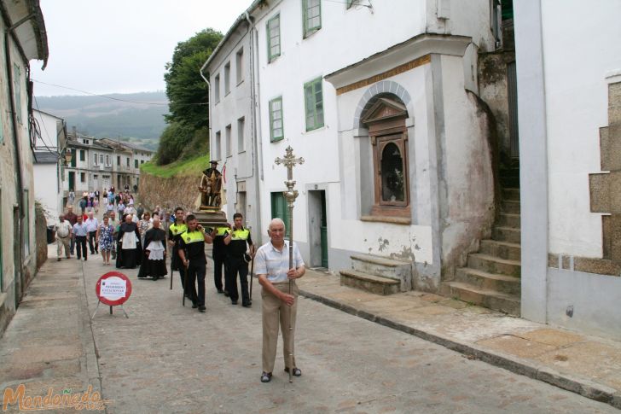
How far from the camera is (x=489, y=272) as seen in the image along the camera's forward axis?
951 cm

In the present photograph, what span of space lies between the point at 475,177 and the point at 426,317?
10.6 feet

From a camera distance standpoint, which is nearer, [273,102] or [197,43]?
[273,102]

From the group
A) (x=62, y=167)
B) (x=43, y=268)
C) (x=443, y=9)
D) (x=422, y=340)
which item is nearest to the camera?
(x=422, y=340)

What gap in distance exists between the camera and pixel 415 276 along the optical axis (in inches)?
416

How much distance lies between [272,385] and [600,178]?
4.96 metres

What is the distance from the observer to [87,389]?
5617 mm

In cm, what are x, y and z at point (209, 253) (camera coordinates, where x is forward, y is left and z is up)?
(2100, 398, -185)

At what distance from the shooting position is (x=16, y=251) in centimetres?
1065

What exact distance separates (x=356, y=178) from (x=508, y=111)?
11.6ft

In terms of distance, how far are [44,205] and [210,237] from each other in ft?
67.5

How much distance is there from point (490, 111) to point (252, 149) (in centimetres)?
1042

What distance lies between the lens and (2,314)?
8.19 m

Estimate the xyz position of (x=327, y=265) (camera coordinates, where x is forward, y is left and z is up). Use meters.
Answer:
(14.56, -0.48, -1.58)

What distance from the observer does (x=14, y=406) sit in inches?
204

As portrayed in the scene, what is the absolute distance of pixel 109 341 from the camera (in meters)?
7.81

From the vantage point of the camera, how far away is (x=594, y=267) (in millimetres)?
7055

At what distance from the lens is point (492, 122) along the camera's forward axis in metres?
10.6

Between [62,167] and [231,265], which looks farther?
[62,167]

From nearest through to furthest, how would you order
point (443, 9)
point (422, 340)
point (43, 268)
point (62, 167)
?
point (422, 340) → point (443, 9) → point (43, 268) → point (62, 167)

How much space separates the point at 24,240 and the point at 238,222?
546 centimetres

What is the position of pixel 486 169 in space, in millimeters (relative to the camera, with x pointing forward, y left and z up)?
(10430, -3444, 734)
